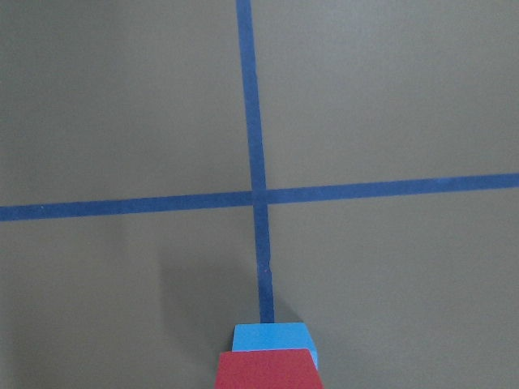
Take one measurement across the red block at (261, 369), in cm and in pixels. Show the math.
True size ≈ 4.1 cm
Edges: (218, 369), (315, 369)
Size in the image = 315 − 218 = 97 px
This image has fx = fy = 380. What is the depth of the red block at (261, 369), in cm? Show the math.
Depth = focal length × true size ÷ size in the image = 380 × 4.1 ÷ 97 = 16.1 cm
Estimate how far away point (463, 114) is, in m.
0.258
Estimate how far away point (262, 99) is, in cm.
25.5
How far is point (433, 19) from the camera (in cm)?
25.7
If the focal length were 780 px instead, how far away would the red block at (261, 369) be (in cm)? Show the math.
Depth = focal length × true size ÷ size in the image = 780 × 4.1 ÷ 97 = 33.0 cm
